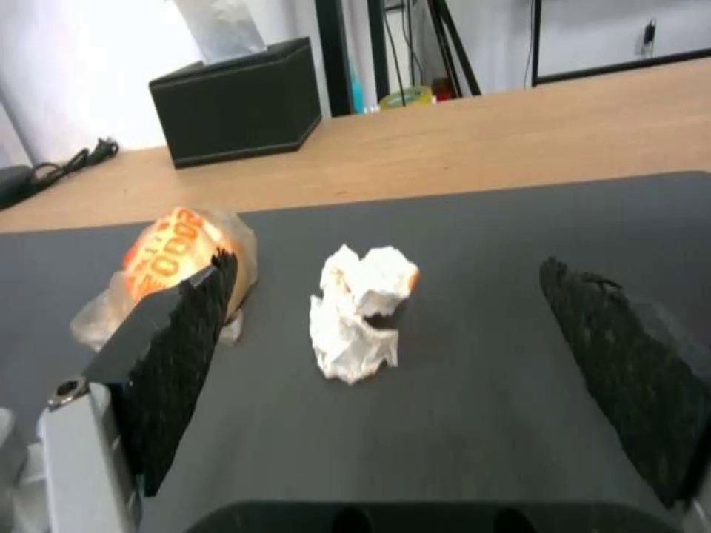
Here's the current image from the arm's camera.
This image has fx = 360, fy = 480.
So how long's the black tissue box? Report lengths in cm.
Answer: Around 23.1 centimetres.
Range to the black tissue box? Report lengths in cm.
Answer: Around 48.8 centimetres.
